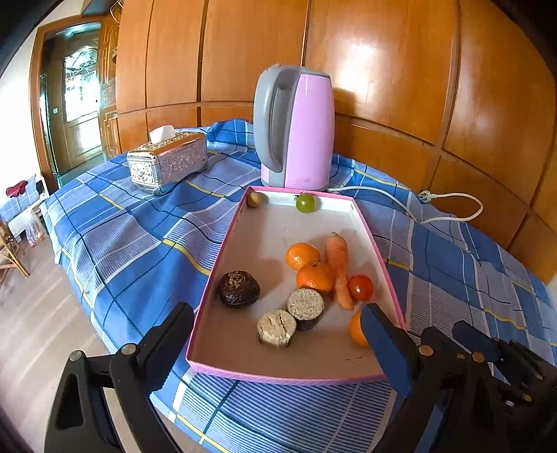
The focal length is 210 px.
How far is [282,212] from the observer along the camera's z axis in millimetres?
347

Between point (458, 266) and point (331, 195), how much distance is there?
0.941 ft

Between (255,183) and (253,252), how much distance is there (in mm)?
212

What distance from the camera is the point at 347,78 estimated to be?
394mm

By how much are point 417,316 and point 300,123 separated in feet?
1.083

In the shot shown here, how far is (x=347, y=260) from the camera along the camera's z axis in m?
0.238

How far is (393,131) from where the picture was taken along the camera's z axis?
423 mm

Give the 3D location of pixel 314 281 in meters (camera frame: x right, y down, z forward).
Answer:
(0.036, 0.037, 0.203)

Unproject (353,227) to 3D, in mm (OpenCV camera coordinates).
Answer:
(123, -25, 329)

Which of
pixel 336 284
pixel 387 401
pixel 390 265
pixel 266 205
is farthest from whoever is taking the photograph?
pixel 266 205

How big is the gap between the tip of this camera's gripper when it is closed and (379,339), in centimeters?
6.8

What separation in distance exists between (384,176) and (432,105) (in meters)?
0.243

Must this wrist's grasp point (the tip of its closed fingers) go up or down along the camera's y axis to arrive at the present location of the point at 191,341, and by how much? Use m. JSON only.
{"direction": "down", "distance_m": 0.042}

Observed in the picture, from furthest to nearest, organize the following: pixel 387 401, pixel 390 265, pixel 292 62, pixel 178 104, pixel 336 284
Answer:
pixel 178 104
pixel 292 62
pixel 390 265
pixel 336 284
pixel 387 401

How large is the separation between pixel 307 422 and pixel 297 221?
10.68 inches

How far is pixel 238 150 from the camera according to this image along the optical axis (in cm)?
58.5

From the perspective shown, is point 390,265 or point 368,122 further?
point 368,122

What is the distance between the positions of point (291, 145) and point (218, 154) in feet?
0.967

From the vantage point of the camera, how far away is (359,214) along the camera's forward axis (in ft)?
1.023

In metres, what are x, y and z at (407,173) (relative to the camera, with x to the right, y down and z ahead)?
(0.338, -0.180, 0.458)

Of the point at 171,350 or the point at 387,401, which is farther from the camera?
the point at 387,401

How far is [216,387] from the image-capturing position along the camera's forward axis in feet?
0.466

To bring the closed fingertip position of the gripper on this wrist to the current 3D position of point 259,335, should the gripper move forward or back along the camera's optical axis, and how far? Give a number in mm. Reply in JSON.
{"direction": "forward", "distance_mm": 37}

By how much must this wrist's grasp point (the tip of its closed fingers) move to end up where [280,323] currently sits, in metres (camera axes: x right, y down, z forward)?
(0.004, 0.033, 0.038)

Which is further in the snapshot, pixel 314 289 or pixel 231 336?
pixel 314 289

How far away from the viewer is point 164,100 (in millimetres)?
647

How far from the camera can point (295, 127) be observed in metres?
0.313
